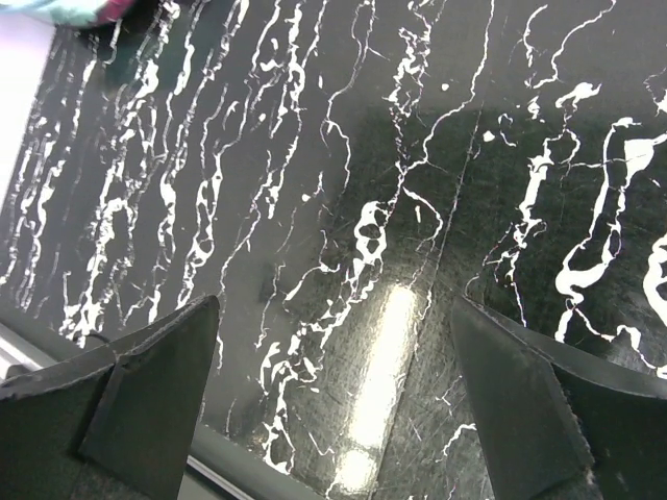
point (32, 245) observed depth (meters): 0.49
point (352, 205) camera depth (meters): 0.29
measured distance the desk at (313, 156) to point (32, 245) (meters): 0.40
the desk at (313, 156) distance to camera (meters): 0.32
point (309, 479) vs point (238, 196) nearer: point (309, 479)
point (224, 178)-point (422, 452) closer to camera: point (422, 452)
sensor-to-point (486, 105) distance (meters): 0.26
